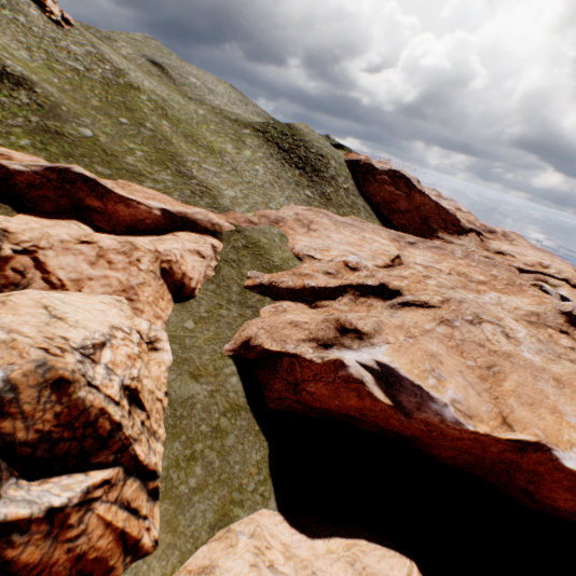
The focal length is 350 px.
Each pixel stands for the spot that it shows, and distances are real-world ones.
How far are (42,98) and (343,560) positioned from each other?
41.9 meters

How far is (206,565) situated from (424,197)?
5812 centimetres

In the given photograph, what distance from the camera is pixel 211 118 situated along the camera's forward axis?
53.6 metres

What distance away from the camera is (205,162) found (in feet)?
131

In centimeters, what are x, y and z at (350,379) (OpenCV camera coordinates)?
(317, 468, 1748)

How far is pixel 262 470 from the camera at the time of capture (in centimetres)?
1754

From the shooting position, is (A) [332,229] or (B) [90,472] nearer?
(B) [90,472]

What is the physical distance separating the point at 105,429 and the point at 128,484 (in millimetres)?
2477

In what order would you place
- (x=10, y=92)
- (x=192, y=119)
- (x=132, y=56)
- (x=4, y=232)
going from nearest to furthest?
(x=4, y=232)
(x=10, y=92)
(x=192, y=119)
(x=132, y=56)

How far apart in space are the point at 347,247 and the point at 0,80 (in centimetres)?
3472

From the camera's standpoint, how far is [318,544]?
15.1 metres

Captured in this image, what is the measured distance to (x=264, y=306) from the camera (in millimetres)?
26691

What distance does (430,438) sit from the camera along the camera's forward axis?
19020 mm

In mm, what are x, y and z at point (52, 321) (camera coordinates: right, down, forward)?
(-9128, 1332, 13443)

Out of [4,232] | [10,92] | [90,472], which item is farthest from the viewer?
[10,92]

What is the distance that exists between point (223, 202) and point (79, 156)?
41.4 feet

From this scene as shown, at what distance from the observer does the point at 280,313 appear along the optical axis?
2594 centimetres

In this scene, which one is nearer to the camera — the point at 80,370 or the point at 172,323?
the point at 80,370

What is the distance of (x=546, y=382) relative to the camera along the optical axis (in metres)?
23.3

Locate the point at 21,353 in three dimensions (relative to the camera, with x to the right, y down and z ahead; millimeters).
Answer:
(-8895, 2188, 11541)

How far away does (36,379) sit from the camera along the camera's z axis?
11.3m

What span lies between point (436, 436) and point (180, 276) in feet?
61.5

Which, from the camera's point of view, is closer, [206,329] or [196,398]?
[196,398]
